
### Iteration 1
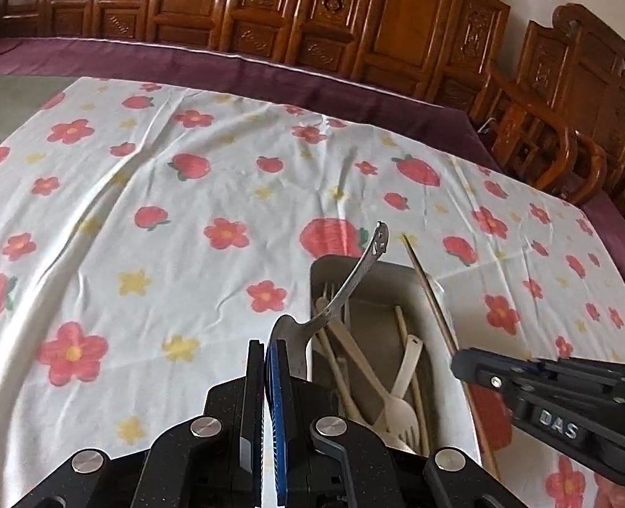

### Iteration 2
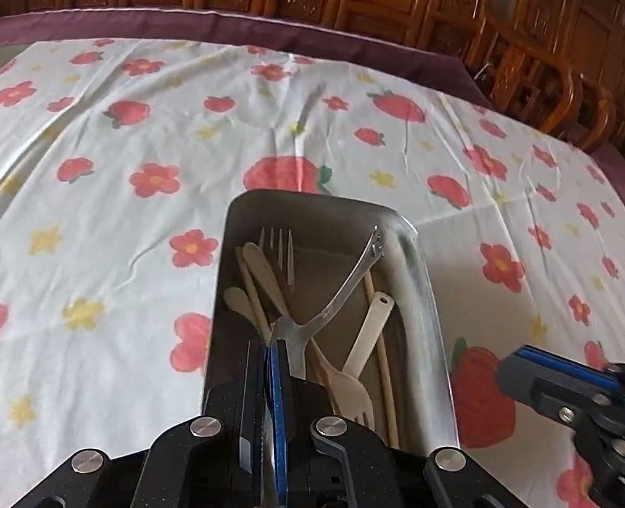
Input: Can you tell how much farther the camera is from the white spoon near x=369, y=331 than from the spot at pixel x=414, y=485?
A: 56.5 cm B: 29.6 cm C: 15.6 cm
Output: C: 15.6 cm
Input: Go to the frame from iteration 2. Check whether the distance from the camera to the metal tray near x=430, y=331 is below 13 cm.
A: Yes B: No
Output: B: No
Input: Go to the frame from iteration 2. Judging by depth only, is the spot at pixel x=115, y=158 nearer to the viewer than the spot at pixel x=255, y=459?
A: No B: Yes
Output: A: No
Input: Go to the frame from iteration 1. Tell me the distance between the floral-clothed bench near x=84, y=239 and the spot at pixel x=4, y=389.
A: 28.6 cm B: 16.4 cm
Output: B: 16.4 cm
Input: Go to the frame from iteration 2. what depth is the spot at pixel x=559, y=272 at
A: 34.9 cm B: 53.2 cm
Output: A: 34.9 cm
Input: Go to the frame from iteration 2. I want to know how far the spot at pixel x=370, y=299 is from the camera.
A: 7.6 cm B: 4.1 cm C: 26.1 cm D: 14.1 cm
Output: C: 26.1 cm
